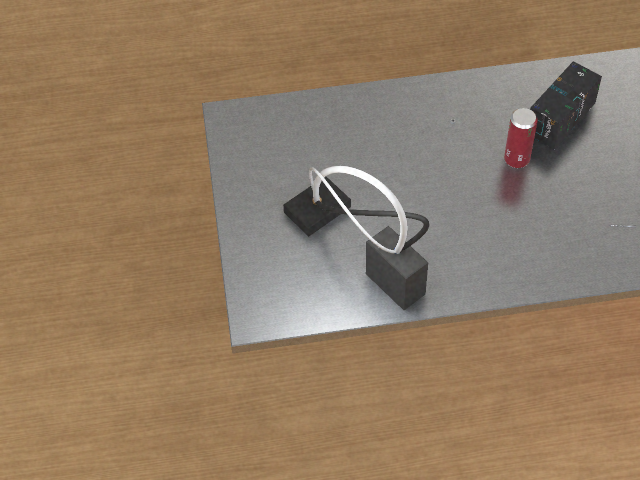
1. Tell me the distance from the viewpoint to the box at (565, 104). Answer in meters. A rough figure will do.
I'd estimate 2.4 meters.
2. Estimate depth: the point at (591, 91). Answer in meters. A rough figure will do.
Approximately 2.5 meters.
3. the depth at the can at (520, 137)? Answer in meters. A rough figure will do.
Approximately 2.4 meters.
